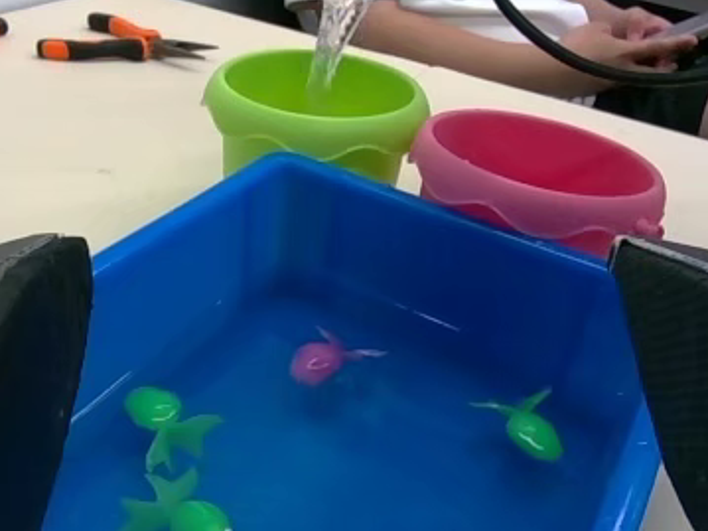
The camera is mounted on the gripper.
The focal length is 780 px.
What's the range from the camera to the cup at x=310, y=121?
about 35.6 centimeters
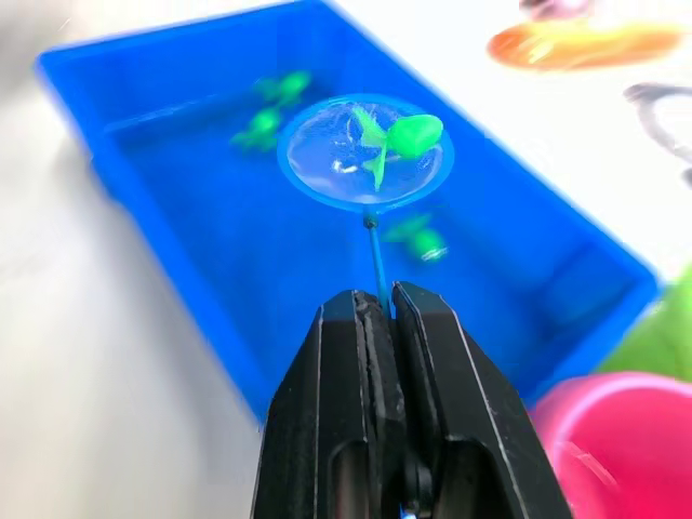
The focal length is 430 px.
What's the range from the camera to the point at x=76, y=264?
about 24.8 centimeters
